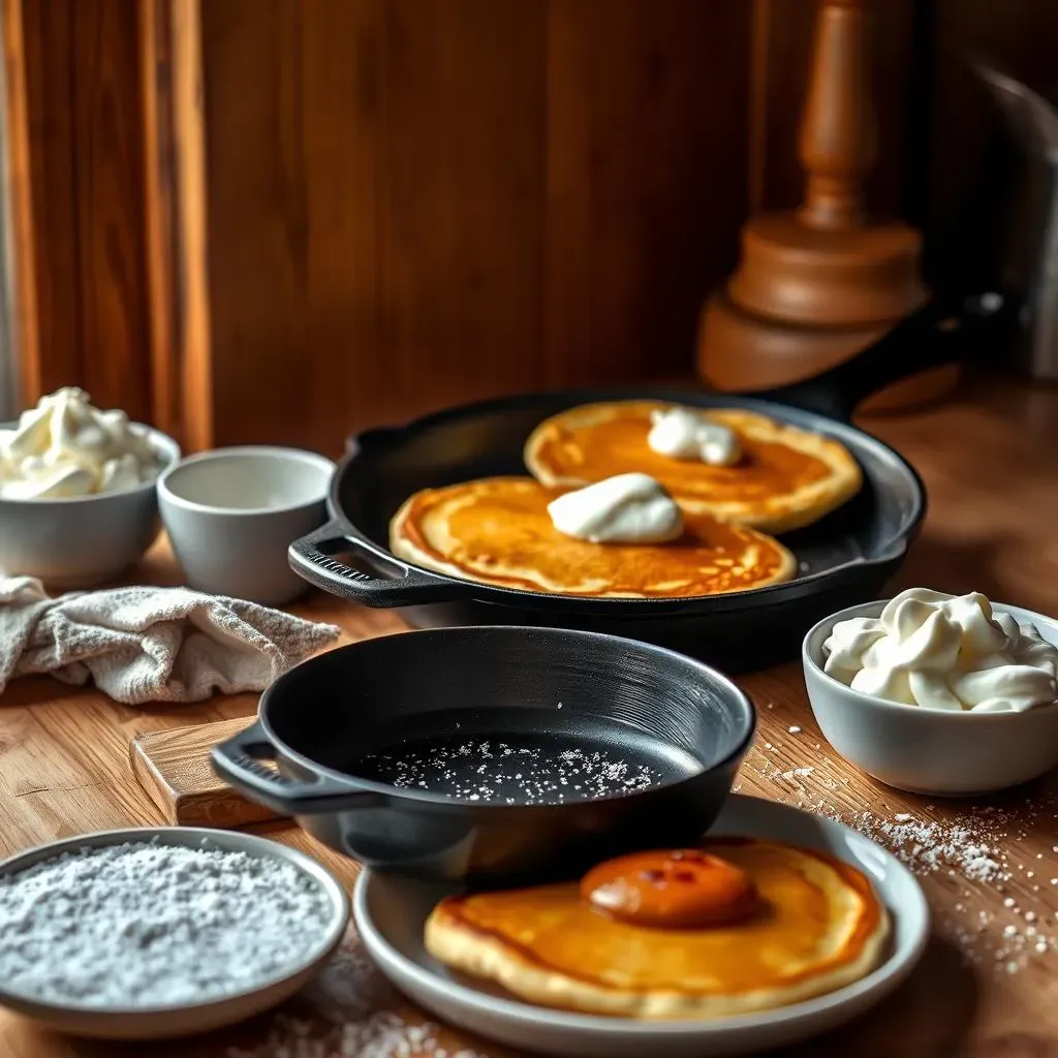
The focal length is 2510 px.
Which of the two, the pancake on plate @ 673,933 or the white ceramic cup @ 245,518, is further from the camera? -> The white ceramic cup.
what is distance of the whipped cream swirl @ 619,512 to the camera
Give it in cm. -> 108.5 centimeters.
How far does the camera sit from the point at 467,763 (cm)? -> 92.1 centimeters.
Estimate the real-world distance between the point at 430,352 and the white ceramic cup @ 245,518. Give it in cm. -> 28.9 centimeters.
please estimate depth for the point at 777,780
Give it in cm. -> 96.0 centimeters.
